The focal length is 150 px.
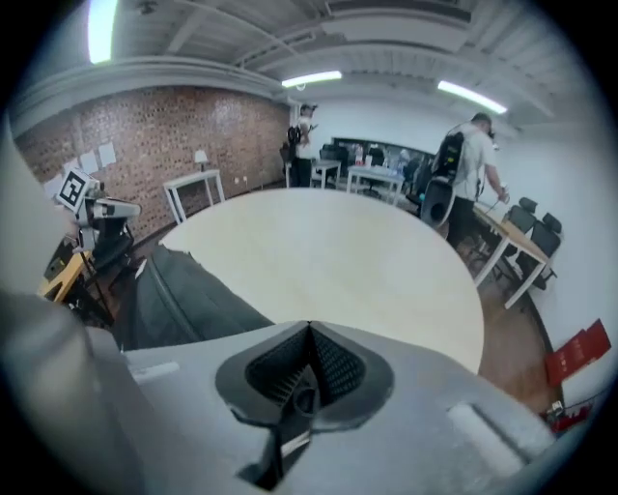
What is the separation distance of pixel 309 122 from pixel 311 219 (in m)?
2.05

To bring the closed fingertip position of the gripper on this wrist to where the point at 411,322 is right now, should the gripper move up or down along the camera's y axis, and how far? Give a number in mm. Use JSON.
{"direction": "down", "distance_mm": 84}

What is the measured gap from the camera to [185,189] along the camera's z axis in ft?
6.57

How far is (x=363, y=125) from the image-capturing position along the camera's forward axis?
9.722ft

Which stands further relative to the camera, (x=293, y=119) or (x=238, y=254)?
(x=293, y=119)

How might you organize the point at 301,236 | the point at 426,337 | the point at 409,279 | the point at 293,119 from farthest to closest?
the point at 293,119, the point at 301,236, the point at 409,279, the point at 426,337

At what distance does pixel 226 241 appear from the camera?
0.40m

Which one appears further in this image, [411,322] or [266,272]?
[266,272]

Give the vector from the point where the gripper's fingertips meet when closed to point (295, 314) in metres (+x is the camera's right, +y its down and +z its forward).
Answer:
(-0.022, 0.062, 0.133)

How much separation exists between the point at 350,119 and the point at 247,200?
4.10m

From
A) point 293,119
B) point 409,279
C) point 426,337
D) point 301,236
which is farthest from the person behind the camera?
point 293,119

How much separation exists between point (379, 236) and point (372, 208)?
23.1cm

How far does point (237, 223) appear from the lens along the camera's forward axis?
0.48m

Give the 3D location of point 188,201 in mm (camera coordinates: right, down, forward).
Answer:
(-2275, -855, 2137)

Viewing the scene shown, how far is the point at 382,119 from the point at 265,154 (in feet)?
10.14

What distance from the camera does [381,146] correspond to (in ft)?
10.18

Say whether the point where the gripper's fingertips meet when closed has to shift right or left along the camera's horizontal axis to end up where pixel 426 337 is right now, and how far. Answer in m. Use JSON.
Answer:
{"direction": "right", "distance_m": 0.208}

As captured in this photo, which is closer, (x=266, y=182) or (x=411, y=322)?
(x=411, y=322)

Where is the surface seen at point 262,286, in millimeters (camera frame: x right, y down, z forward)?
(-103, 78, 284)

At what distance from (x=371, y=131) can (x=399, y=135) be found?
2.324 ft

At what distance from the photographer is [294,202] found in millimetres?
642

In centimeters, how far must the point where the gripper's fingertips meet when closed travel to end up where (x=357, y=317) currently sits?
17.1

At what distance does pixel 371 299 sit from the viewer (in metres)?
0.27

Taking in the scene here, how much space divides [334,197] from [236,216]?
1.526 feet

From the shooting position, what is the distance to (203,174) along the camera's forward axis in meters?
1.81

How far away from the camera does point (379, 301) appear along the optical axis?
0.864ft

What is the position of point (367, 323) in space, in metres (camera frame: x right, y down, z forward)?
(0.094, 0.130, 0.228)
